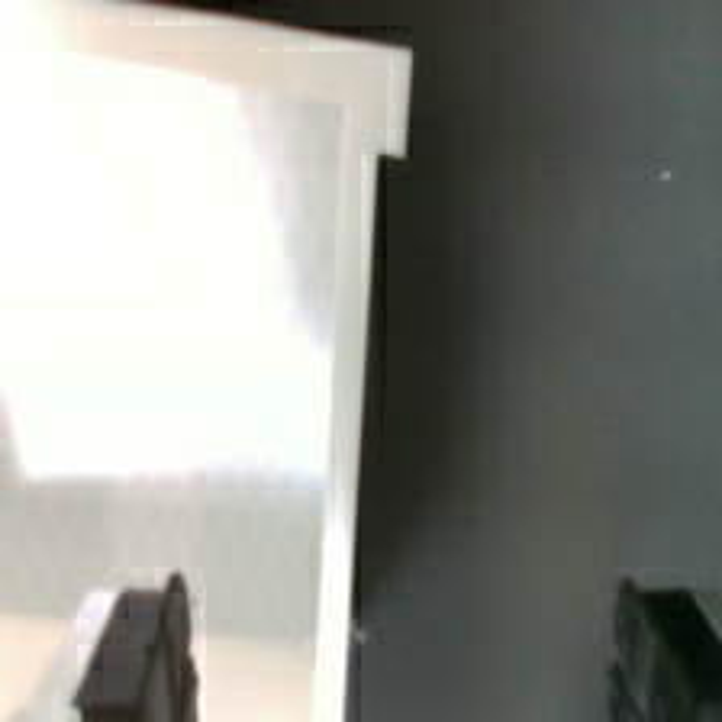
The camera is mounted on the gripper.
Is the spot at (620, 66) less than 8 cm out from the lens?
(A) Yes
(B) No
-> B
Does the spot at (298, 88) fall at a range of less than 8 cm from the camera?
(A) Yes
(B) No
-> B
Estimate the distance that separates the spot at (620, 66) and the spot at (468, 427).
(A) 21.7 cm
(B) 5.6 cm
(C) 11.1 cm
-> B
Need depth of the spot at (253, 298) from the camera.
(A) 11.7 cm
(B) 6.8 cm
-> A
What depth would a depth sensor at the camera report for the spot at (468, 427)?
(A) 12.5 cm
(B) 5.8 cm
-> A
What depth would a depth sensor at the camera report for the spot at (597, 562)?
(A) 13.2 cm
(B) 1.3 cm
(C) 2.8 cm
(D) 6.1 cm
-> A
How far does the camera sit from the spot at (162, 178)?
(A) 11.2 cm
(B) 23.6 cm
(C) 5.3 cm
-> A
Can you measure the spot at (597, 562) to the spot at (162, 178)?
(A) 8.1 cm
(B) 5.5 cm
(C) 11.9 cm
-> C
